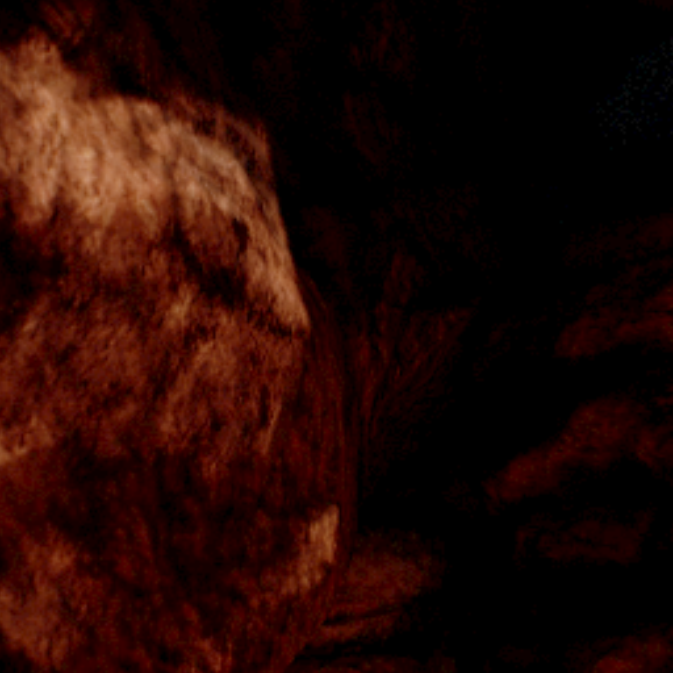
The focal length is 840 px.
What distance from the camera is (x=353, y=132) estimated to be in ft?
25.8

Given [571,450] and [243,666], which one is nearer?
[243,666]

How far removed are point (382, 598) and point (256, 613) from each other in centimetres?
626

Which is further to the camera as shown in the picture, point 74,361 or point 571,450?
point 571,450

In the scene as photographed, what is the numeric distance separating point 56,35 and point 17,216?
132 centimetres

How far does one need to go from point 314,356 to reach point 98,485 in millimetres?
2277

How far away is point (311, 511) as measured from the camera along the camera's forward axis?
22.1 feet

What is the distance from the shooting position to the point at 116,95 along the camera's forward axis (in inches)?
215

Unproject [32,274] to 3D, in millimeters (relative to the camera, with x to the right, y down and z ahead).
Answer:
(-1591, -304, 4493)

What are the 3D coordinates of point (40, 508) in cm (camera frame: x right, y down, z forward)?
(-157, 93, 447)

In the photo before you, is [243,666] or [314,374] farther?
[314,374]

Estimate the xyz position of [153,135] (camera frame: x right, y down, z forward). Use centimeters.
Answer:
(-116, -126, 550)

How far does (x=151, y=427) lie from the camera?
509 cm

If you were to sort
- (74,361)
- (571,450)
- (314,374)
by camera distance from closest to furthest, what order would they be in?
(74,361) < (314,374) < (571,450)

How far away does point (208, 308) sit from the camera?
556cm

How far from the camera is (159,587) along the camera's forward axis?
5.29 metres

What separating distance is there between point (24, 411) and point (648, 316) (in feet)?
21.5

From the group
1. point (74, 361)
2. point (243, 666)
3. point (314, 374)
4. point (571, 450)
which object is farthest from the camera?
point (571, 450)

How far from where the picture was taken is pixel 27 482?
4385mm

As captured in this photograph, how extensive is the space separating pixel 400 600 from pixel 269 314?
7396 millimetres

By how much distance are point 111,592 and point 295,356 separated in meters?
2.21

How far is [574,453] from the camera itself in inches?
370

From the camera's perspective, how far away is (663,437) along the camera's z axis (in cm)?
843
